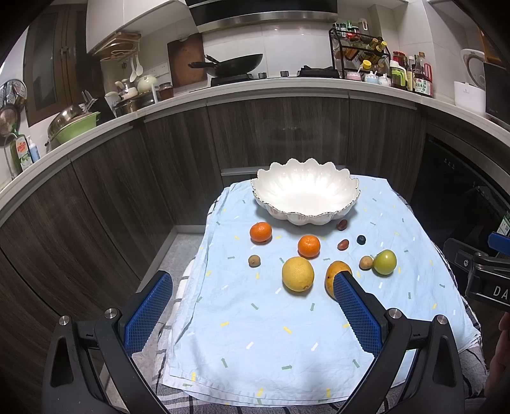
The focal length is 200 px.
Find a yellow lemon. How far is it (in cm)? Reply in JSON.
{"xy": [296, 270], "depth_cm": 29.8}
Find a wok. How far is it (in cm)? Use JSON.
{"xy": [241, 65], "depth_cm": 75.5}
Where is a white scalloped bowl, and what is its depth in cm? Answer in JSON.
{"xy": [309, 191], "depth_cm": 55.9}
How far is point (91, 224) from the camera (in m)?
0.546
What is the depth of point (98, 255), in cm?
57.2
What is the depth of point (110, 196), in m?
0.647
